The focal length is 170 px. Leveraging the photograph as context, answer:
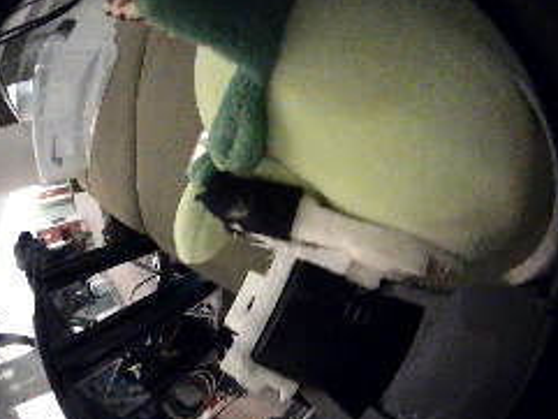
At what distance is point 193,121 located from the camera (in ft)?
0.491

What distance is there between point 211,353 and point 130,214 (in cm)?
43.3

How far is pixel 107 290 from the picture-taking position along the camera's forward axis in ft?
9.002

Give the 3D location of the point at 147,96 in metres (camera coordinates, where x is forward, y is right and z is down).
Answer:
(0.180, -0.179, -0.171)

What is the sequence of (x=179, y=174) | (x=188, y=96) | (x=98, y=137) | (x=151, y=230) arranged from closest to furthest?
(x=188, y=96) < (x=179, y=174) < (x=151, y=230) < (x=98, y=137)

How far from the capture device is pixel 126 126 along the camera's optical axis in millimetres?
219

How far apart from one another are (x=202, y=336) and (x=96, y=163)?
2.041ft

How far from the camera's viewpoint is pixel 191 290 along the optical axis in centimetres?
26.5

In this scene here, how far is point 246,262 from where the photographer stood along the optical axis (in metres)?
0.160

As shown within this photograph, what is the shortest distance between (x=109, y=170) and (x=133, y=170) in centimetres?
14.8

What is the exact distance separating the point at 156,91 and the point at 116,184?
0.784 ft

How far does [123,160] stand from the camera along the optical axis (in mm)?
242

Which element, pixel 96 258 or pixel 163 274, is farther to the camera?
pixel 163 274

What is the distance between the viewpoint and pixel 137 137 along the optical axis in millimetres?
209

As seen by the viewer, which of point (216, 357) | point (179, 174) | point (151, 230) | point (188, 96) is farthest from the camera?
point (216, 357)

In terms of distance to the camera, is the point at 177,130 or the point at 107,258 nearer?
the point at 177,130

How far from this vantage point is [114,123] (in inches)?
9.39

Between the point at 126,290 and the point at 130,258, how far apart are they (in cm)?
283.7

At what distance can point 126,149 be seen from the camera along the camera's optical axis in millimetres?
231

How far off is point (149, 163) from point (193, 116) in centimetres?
11.7

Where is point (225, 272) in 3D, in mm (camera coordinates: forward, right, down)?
(178, -57, 69)

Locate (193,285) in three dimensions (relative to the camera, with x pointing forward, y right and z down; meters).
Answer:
(0.274, -0.153, 0.139)

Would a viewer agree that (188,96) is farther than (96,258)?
No
